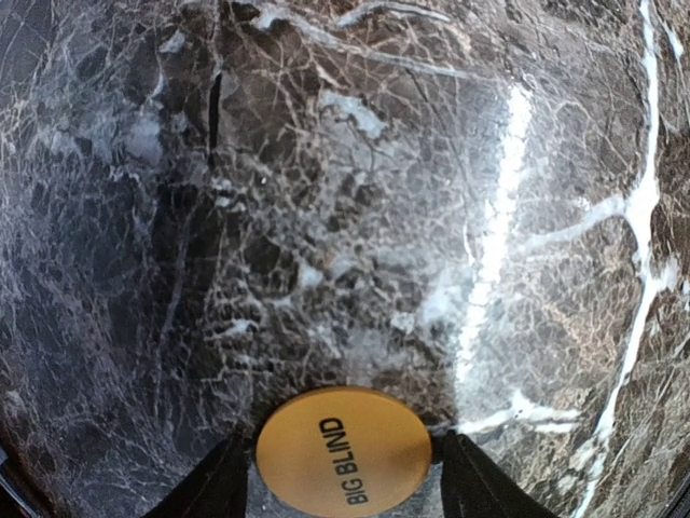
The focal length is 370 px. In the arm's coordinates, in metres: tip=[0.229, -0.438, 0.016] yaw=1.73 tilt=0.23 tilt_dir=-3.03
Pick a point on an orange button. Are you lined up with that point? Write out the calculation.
Orange button: at (343, 452)
Going straight down, the gripper lands at: (344, 456)
Error right in the picture ≈ -0.001 m
Error up in the picture ≈ 0.003 m
Picture right, in the arm's axes = (cos(yaw), sin(yaw)) = (cos(1.73), sin(1.73)) = (-0.159, 0.987)
Picture up, in the arm's axes = (-sin(yaw), cos(yaw)) = (-0.987, -0.159)
Move = error right × picture right + error up × picture up = -0.001 × (-0.159, 0.987) + 0.003 × (-0.987, -0.159) = (-0.003, -0.001) m
Target = tip + move = (0.229, -0.438) + (-0.003, -0.001) = (0.226, -0.439) m
Length of the move = √((-0.003)² + (-0.001)²) = 0.003 m
Lined up (within 0.02 m)? 0.003 < 0.02, so yes
